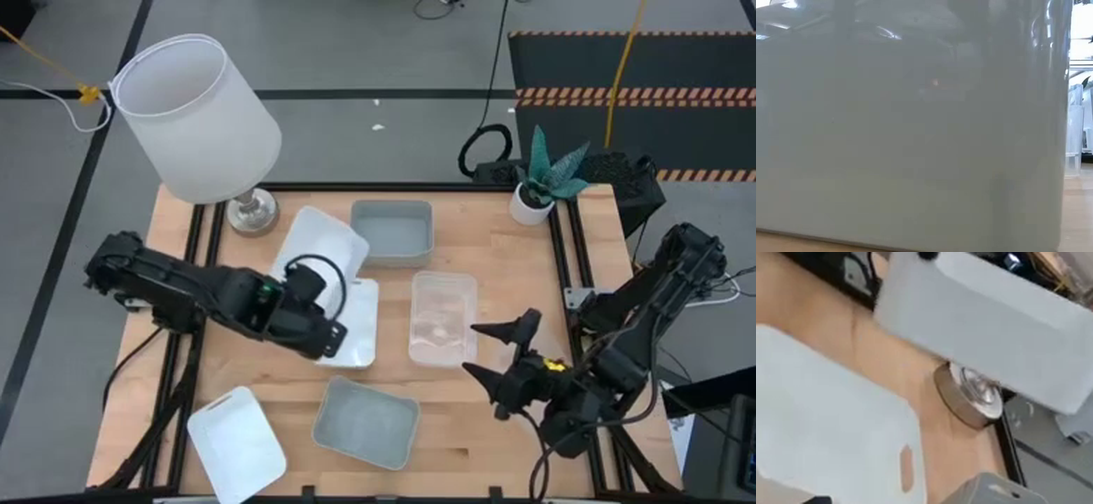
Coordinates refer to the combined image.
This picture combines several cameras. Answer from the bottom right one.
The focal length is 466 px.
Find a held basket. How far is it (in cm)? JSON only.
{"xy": [1003, 311], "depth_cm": 33.5}
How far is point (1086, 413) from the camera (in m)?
3.354
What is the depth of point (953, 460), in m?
0.655
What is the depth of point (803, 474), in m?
0.446
